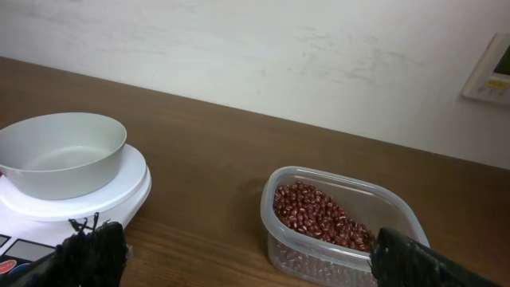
the bowl located at <60, 147> offset left or right of the fingertips (mm) ... left 238
fingertips → the scale located at <36, 228> (mm) ... 259
forward reach from the gripper tips to the bowl located at <60, 147> (mm) ... 212
